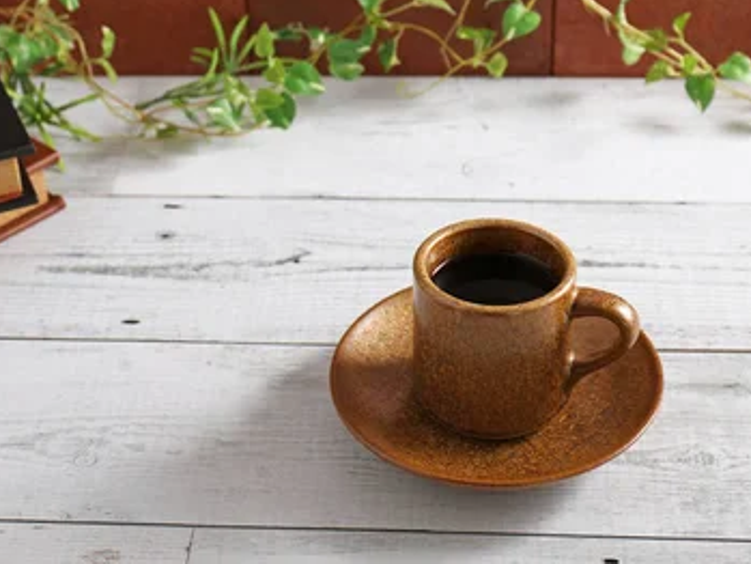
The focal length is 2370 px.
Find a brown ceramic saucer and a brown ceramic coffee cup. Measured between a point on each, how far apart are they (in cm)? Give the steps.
Brown ceramic saucer: at (487, 461), depth ≈ 102.4 cm
Brown ceramic coffee cup: at (504, 336), depth ≈ 101.3 cm
Gap across the image ≈ 5.5 cm
Depth gap = 102.4 − 101.3 = 1.1 cm
Straight-line distance = √(gap across the image² + depth gap²) = √(5.5² + 1.1²) = 5.6 cm
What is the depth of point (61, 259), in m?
1.196
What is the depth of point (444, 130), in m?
1.311
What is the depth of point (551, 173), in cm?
126.2
